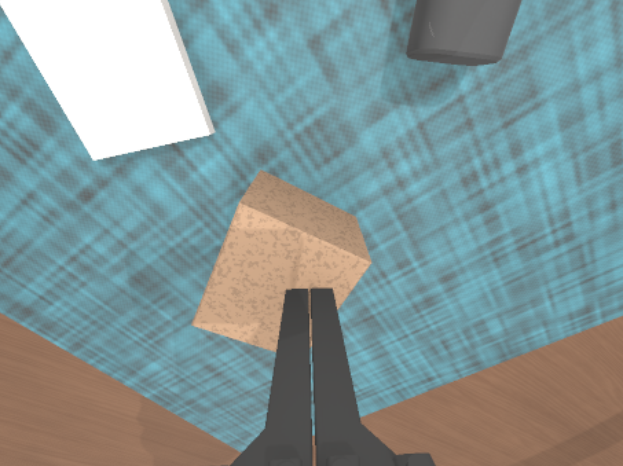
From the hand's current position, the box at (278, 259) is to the left.
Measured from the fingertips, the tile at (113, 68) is 5 inches away.
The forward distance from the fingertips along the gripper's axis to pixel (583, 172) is 2 inches.
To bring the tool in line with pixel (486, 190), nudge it right.
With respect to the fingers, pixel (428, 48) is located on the right.
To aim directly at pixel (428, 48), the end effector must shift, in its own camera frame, up.
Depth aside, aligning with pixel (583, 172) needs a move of 5 inches to the right and 2 inches up.
